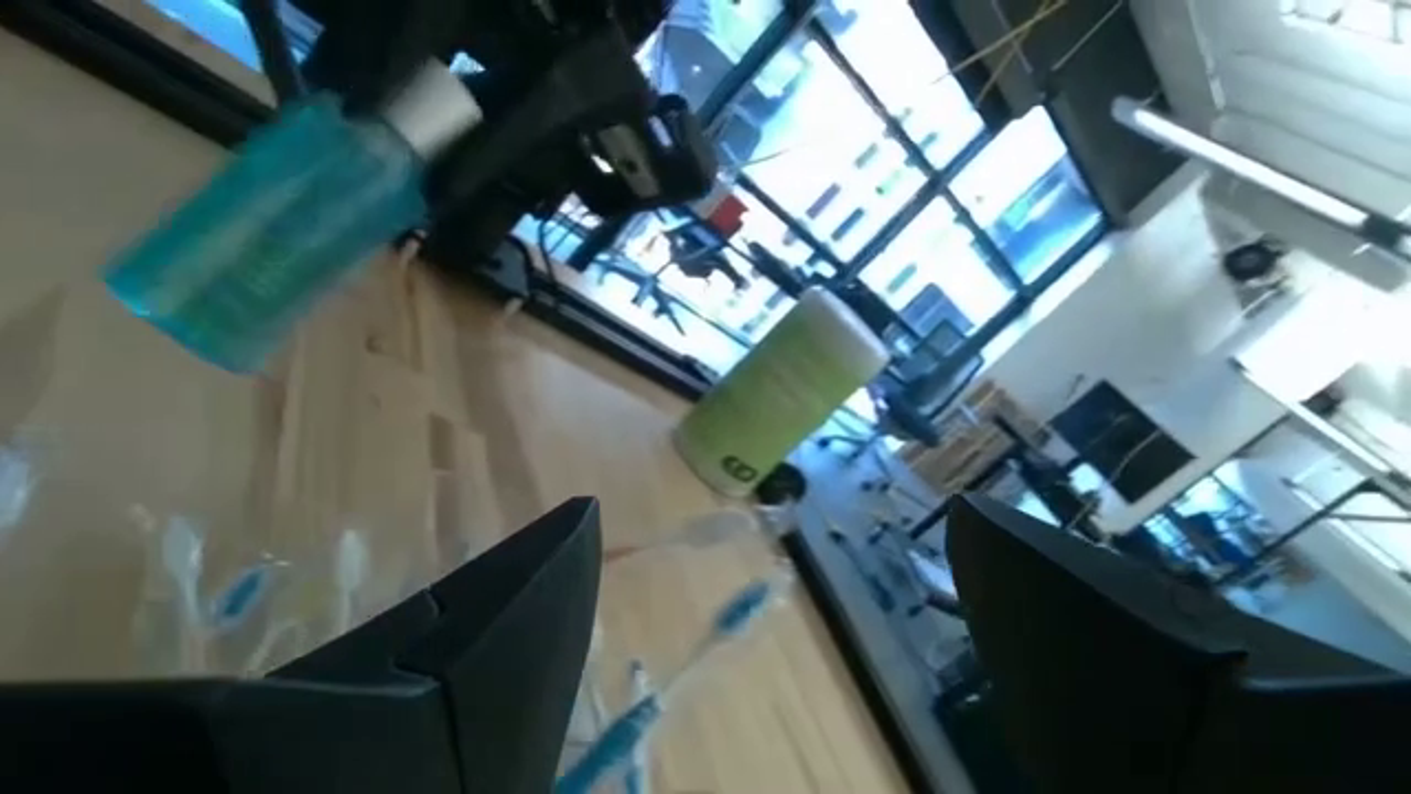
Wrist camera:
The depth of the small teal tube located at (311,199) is 6 inches.
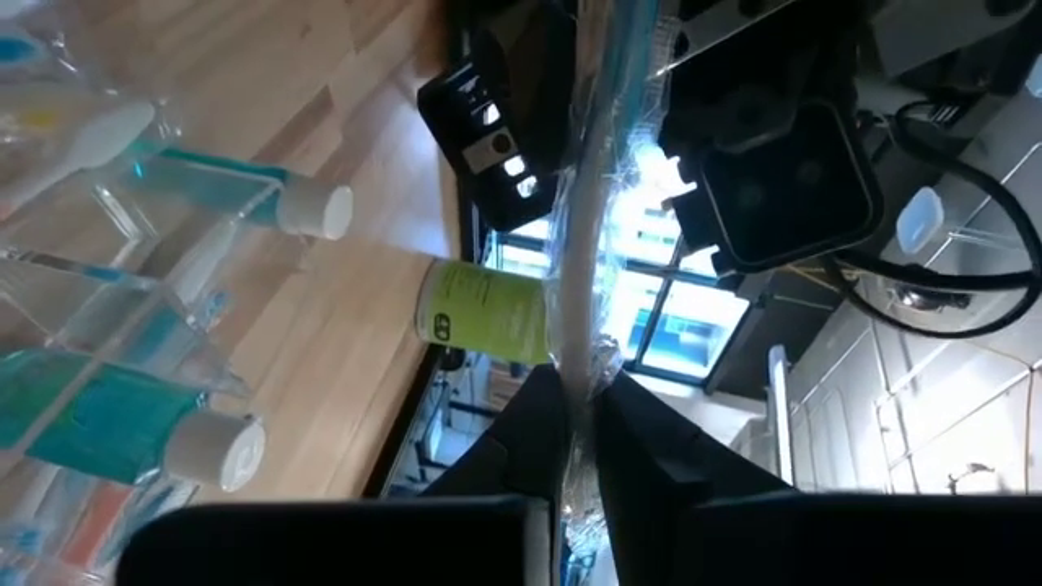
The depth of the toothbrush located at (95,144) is 6 inches.
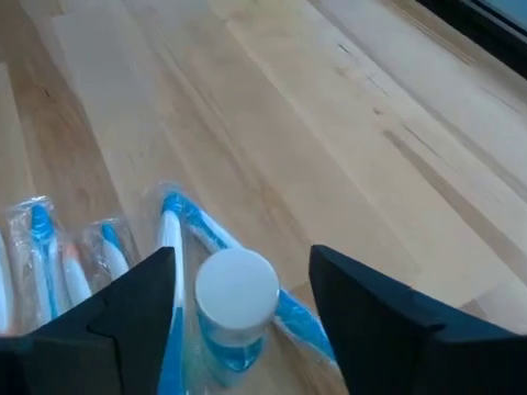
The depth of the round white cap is 4 inches.
